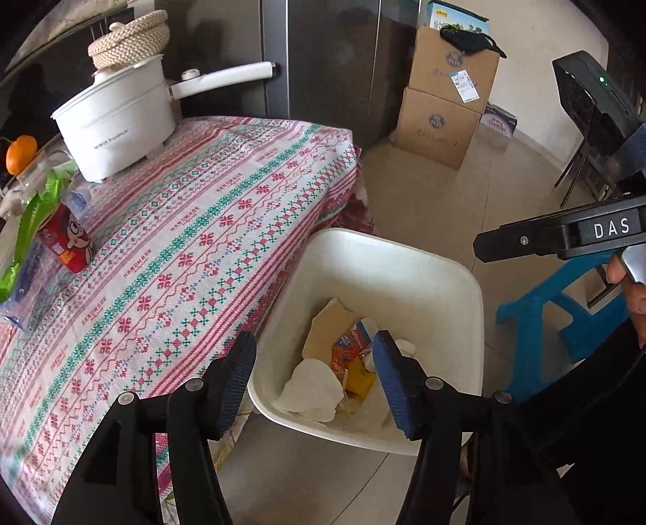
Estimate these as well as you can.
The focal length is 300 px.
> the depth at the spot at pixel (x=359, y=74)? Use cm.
57.8
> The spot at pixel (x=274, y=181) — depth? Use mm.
276
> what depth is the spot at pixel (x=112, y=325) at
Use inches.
6.7
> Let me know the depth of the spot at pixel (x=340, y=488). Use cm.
33.3
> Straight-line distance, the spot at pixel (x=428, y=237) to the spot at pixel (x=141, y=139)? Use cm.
73.4
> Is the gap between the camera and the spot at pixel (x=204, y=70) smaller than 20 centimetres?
no
